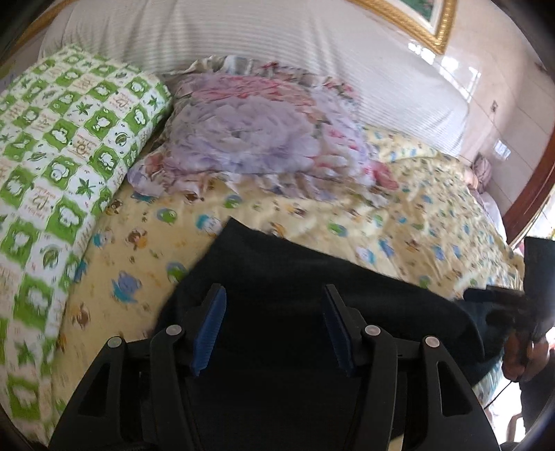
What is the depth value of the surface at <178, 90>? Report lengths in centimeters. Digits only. 29.4
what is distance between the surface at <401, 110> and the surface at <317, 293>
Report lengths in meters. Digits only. 0.615
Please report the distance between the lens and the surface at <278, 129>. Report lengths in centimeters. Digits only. 29.4
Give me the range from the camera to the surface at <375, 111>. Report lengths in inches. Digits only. 18.4
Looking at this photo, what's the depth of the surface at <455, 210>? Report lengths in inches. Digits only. 15.6
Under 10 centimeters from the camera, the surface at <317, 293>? No
